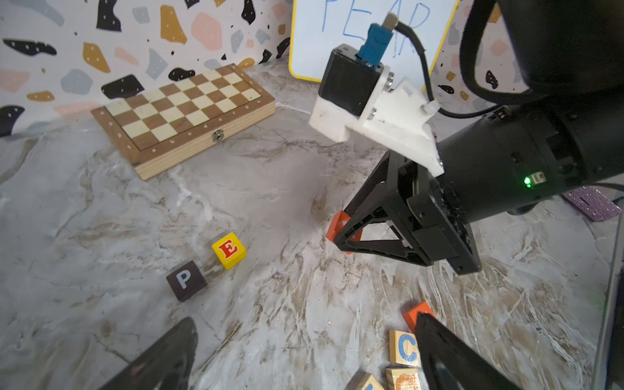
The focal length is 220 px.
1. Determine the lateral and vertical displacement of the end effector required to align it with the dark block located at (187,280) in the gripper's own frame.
0.130 metres to the left, then 0.089 metres down
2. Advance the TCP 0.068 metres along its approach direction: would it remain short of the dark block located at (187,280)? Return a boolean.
True
